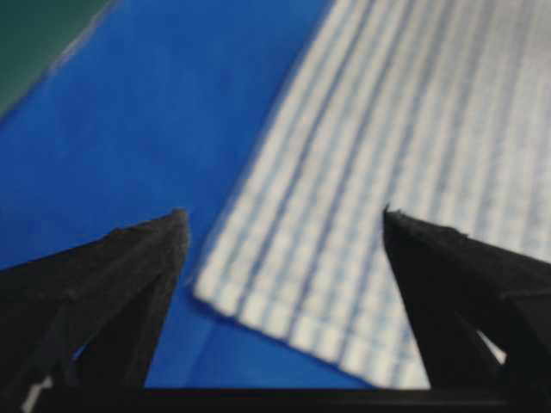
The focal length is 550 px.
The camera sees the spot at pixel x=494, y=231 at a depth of 0.308 meters.
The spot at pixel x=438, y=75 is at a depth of 0.365 meters.
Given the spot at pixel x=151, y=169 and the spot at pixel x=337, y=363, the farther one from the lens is the spot at pixel x=151, y=169.
